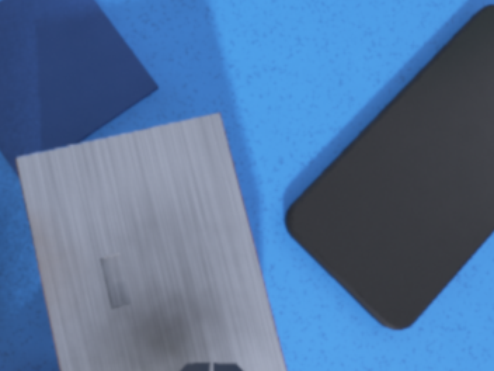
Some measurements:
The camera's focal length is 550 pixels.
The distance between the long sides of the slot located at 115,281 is 0.7 cm.
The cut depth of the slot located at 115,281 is 0.5 cm.
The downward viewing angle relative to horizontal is 78 degrees.
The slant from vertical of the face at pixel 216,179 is 90 degrees.
